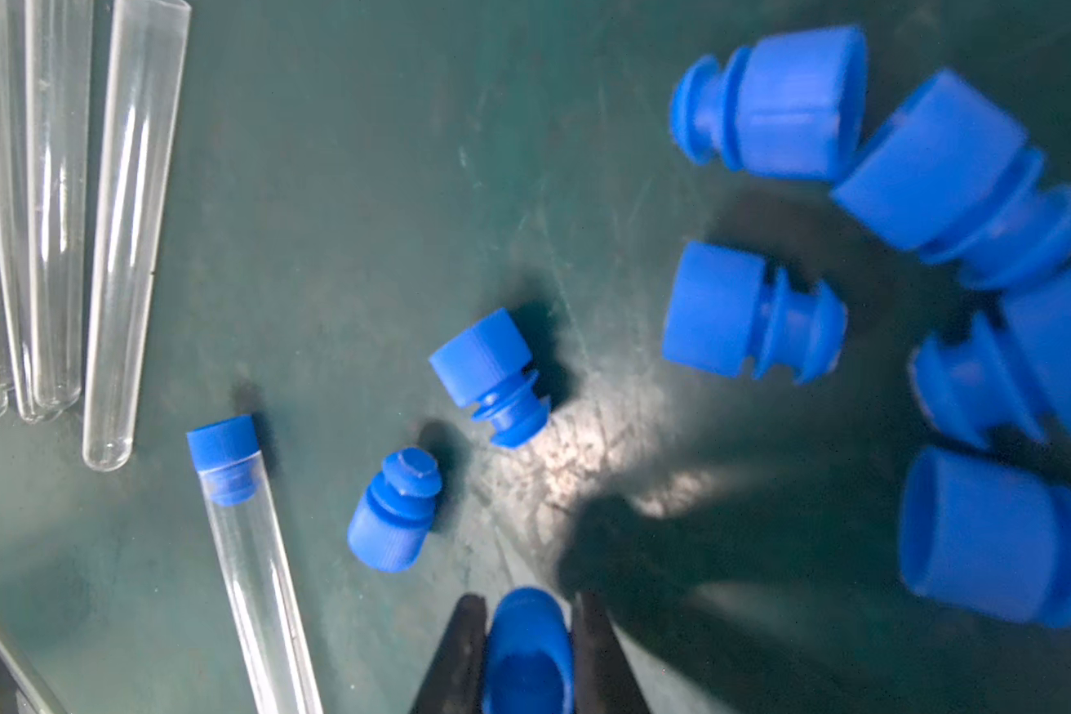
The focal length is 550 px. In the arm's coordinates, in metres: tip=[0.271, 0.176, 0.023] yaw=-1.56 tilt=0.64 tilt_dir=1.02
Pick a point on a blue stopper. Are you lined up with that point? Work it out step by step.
Blue stopper: at (527, 676)
Going straight down, the gripper lands at: (562, 586)
Error right in the picture ≈ 0.009 m (measured parallel to the ground, though from here the point appears left of the landing spot)
Error up in the picture ≈ 0.004 m
Picture right, in the arm's axes = (cos(yaw), sin(yaw)) = (cos(-1.56), sin(-1.56)) = (0.011, -1.000)
Picture up, in the arm's axes = (-sin(yaw), cos(yaw)) = (1.000, 0.011)
Move = error right · picture right + error up · picture up = 0.009 · (0.011, -1.000) + 0.004 · (1.000, 0.011) = (0.004, -0.009) m
Target = tip + move = (0.271, 0.176) + (0.004, -0.009) = (0.275, 0.167) m
Distance to move = √(0.004² + (-0.009)²) = 0.010 m
Lined up (within 0.02 m)? 0.010 < 0.02, so yes
